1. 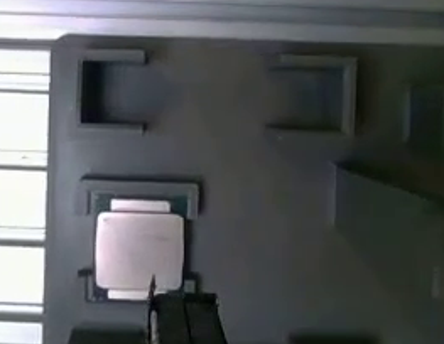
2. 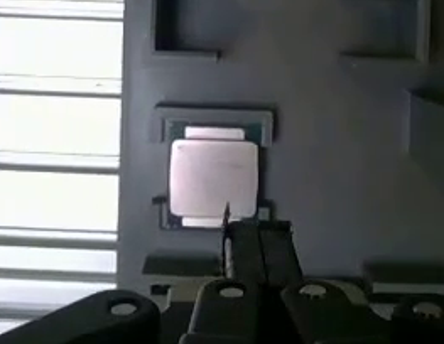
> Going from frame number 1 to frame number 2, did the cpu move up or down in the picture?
up
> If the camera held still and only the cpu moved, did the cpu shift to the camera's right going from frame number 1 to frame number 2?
yes
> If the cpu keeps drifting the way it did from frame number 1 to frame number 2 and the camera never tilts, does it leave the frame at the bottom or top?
top
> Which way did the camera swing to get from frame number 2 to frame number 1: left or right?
right
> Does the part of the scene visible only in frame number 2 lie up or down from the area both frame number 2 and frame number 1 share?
down
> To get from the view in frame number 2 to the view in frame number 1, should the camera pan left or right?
right
